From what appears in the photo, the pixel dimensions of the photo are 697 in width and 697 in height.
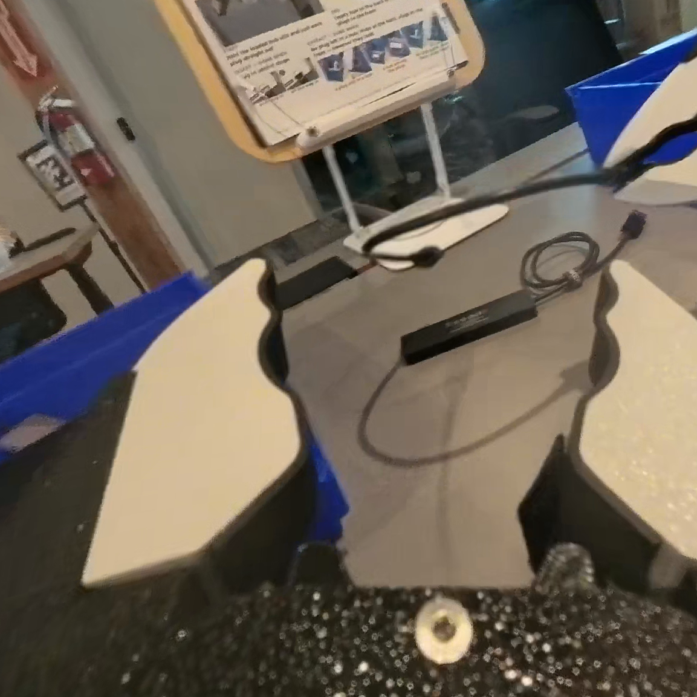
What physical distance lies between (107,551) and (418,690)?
0.042 metres

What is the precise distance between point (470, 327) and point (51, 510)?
1.045ft

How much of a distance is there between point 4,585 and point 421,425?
262mm

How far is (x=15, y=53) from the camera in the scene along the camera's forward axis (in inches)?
83.31

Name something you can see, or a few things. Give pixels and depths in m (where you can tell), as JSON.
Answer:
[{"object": "loose plug", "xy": [633, 223], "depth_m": 0.380}, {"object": "short black cable", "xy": [463, 206]}, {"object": "blue bin", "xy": [15, 402], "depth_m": 0.447}, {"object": "black USB hub", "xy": [470, 333], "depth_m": 0.361}]

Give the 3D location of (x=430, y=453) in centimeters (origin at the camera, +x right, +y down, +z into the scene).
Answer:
(5.3, 5.9, 29.0)

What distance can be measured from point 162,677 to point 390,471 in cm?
24.7

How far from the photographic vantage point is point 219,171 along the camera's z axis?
3.759 meters

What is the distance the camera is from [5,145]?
336.8cm

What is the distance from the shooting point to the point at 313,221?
4086mm

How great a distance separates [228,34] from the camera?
510 mm

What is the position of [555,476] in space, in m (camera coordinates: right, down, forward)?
(0.105, 0.062, 0.234)

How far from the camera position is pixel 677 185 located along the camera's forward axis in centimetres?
18.5

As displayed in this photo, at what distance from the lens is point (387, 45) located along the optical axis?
1.772 feet

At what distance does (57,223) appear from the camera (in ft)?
11.760
